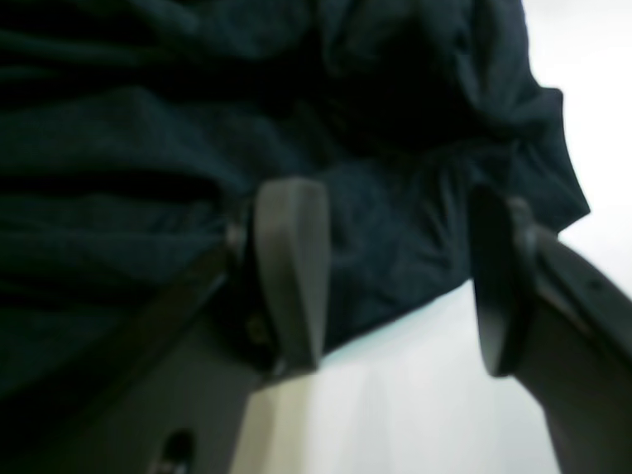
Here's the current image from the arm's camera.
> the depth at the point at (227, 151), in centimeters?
16.6 cm
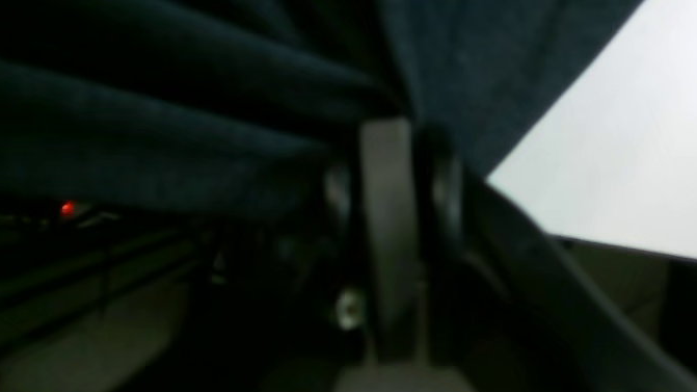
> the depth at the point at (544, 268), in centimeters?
7.5 cm
